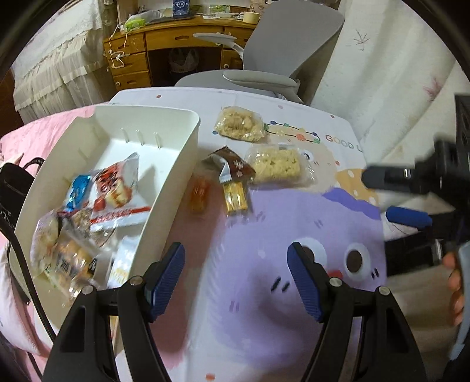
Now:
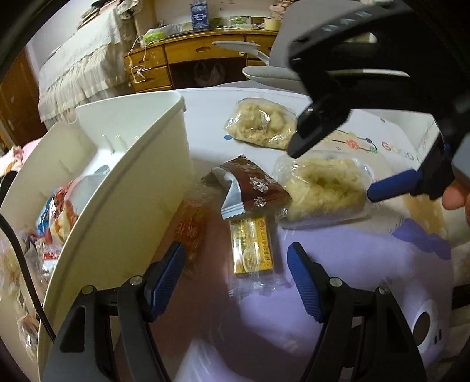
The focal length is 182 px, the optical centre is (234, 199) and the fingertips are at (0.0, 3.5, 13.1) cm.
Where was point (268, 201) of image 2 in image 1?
[243, 174]
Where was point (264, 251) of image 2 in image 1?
[242, 198]
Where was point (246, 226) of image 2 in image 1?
[232, 186]
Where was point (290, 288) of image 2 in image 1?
[257, 221]
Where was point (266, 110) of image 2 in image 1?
[241, 115]
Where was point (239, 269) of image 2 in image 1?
[230, 208]
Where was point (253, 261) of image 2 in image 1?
[237, 203]
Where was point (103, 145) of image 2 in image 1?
[117, 136]
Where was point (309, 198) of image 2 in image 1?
[265, 171]
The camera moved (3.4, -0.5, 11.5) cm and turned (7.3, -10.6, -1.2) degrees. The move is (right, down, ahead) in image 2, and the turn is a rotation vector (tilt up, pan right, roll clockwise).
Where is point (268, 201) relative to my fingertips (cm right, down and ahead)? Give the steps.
In image 1: (243, 174)
Lens distortion: too large to triangulate
Depth ≈ 12.7 cm
Right of the camera = (x - centre x) · depth / focal length = (268 - 234) · 12.7 / 182 = 2.4 cm
Down from the camera = (y - centre y) · depth / focal length = (201 - 199) · 12.7 / 182 = 0.1 cm
From the fingertips = (right, down, depth) - fingertips = (2.4, 0.1, 12.7) - (0.0, 3.5, 13.1) = (2.4, -3.4, -0.4) cm
If I closed now, would that point be between the fingertips? no
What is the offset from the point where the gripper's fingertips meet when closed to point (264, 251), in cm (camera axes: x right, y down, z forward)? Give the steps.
In image 1: (242, 198)
Lens distortion: too large to triangulate
Depth ≈ 11.8 cm
Right of the camera = (x - centre x) · depth / focal length = (264 - 234) · 11.8 / 182 = 1.9 cm
Down from the camera = (y - centre y) · depth / focal length = (251 - 199) · 11.8 / 182 = 3.4 cm
From the fingertips = (right, down, depth) - fingertips = (1.9, 3.4, 11.8) - (0.0, 3.5, 13.1) = (1.9, -0.1, -1.3) cm
If I closed now, would that point be between the fingertips? maybe
